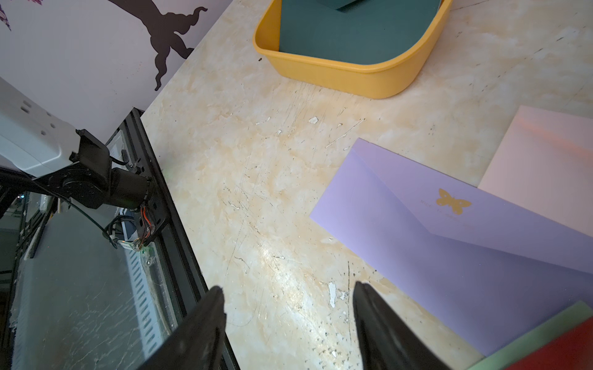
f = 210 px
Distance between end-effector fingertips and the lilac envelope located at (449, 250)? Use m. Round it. 0.17m.
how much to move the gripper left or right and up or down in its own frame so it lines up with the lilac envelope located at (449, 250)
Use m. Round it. 0.14m to the right, 0.05m down.
